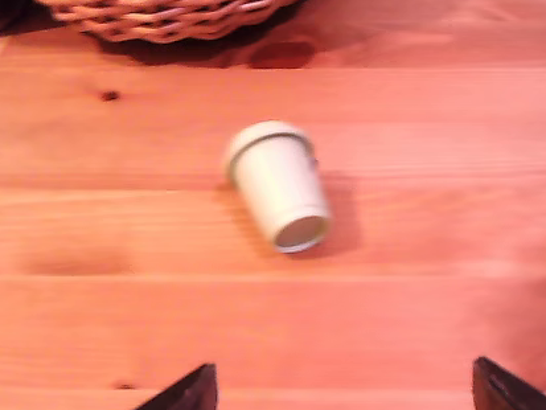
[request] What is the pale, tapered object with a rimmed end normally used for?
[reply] It looks like a cup, for holding drinks.
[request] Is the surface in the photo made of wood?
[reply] Yes, it has visible wood grain.
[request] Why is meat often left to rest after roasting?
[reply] So it keeps more of its juices when cut.
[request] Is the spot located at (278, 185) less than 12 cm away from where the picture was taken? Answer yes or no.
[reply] no
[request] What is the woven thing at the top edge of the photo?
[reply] It looks like part of a wicker basket.
